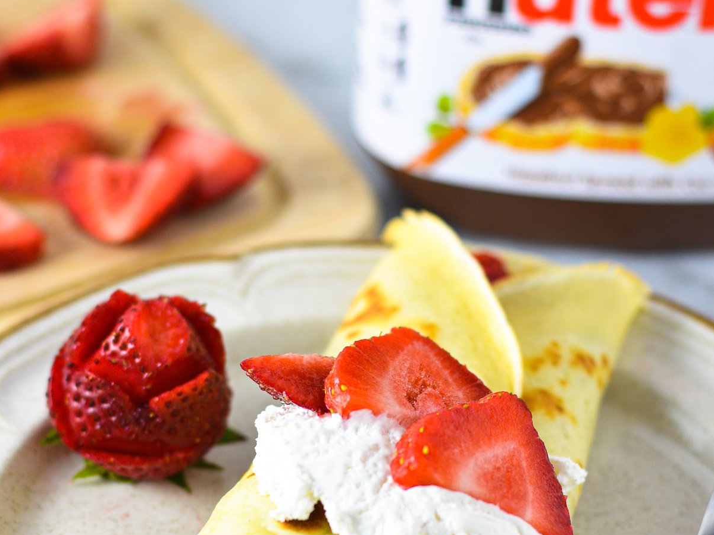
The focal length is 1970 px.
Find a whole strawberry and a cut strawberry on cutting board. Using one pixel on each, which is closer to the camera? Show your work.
Whole strawberry: at (140, 386), depth: about 44.7 cm
Cut strawberry on cutting board: at (122, 194), depth: about 58.1 cm
Depths: 44.7 < 58.1
Answer: whole strawberry
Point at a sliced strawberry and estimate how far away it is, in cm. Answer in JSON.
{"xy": [489, 463], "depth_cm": 38.8}
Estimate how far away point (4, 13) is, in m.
0.725
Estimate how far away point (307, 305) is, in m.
0.518
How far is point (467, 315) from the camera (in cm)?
47.4
